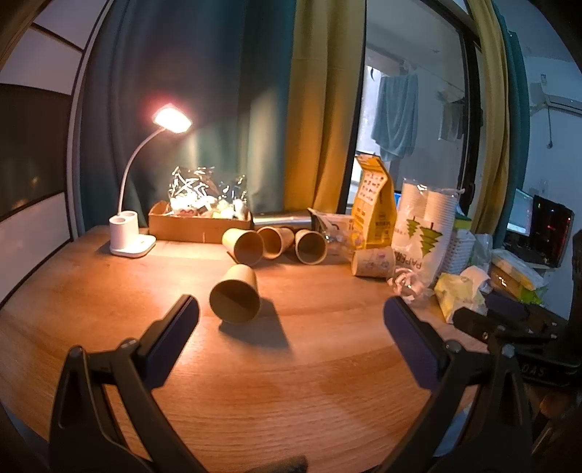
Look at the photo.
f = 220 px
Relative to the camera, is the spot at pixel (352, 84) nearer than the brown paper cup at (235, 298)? No
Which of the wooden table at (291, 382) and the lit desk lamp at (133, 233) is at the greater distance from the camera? The lit desk lamp
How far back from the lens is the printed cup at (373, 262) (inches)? 17.2 inches
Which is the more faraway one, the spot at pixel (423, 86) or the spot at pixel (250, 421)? The spot at pixel (423, 86)
